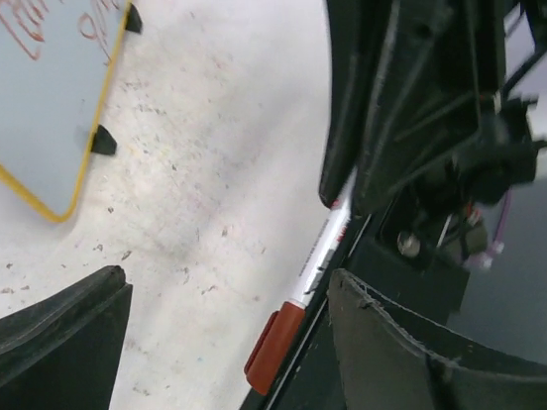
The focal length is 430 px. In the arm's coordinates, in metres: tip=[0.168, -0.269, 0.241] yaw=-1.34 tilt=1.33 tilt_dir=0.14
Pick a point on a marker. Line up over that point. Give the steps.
Marker: pixel (275, 338)
Going straight down, the gripper lands at: (138, 357)
Offset right in the picture ≈ 0.037 m
Offset up in the picture ≈ -0.013 m, ignoring height (the point only appears above the landing spot because of the viewpoint)
Picture right, in the arm's axes = (cos(yaw), sin(yaw)) = (cos(-1.34), sin(-1.34)) = (0.229, -0.973)
Picture up, in the arm's axes = (-sin(yaw), cos(yaw)) = (0.973, 0.229)
Move = offset right × picture right + offset up × picture up = 0.037 × (0.229, -0.973) + (-0.013) × (0.973, 0.229) = (-0.004, -0.039) m
Goal = tip + move = (0.168, -0.269) + (-0.004, -0.039) = (0.164, -0.308) m
Distance to move = √((-0.004)² + (-0.039)²) = 0.039 m
Lined up already (within 0.02 m)? 0.039 ≥ 0.02, so no
